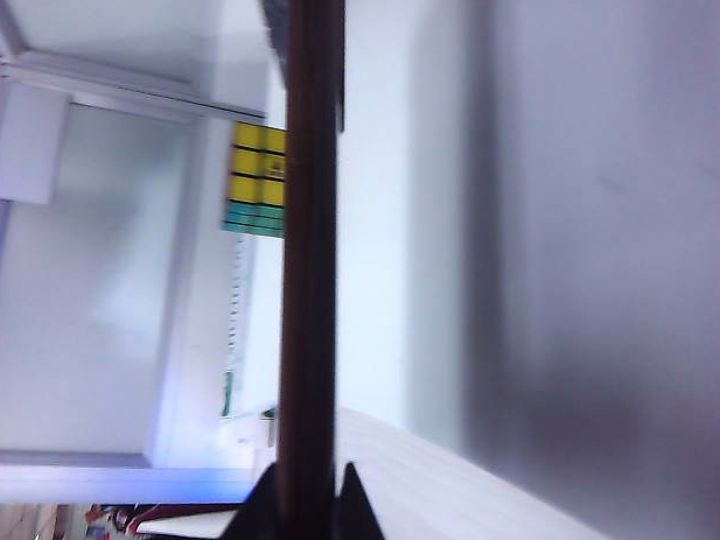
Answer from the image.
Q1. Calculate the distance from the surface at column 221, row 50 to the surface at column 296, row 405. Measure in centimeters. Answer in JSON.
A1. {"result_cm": 76.8}

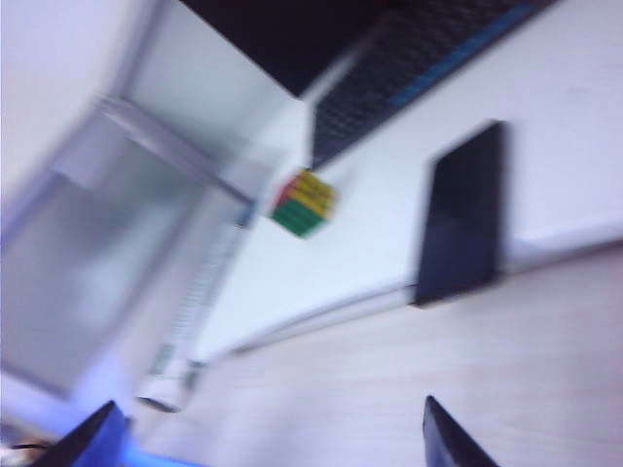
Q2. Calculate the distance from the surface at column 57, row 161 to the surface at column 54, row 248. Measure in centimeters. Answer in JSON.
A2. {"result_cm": 18.0}

